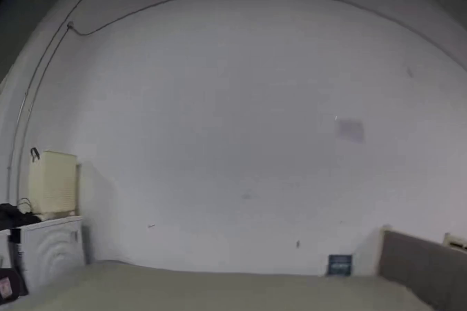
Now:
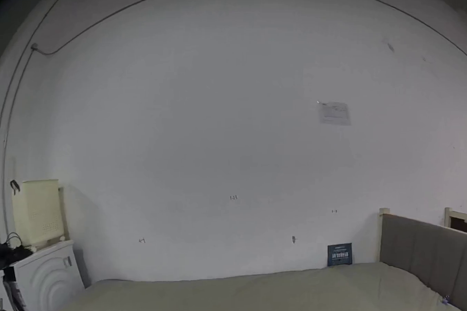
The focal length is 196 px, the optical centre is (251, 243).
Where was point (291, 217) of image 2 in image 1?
[298, 223]
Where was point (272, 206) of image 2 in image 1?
[282, 210]
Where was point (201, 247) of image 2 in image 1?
[208, 241]
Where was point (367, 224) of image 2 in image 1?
[369, 238]
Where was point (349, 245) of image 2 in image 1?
[349, 257]
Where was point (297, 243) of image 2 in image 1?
[300, 248]
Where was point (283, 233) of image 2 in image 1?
[288, 237]
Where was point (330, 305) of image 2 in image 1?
[328, 306]
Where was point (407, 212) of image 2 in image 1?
[409, 232]
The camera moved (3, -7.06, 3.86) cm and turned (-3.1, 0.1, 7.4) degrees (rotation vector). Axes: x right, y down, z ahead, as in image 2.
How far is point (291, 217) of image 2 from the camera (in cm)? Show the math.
Match in image 1: (298, 223)
Lens distortion: small
Corrected for the turn = (298, 223) rotated by (3.1, -0.1, -7.4) degrees = (294, 206)
Shift in y = 206 - 217 = -11 px
Pixels from centre = 206 - 243 = -37 px
Depth = (focal length * move down - pixels from centre * move ahead) / shift = (196 * (-7.06) - (-37) * 3.86) / (-11) = (-1383.76 - (-142.82)) / (-11) = -1240.94 / (-11) = 112.8 cm
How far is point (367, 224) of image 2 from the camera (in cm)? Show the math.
Match in image 1: (369, 238)
Lens distortion: too large to triangulate
Estimated depth ~ 115.6 cm
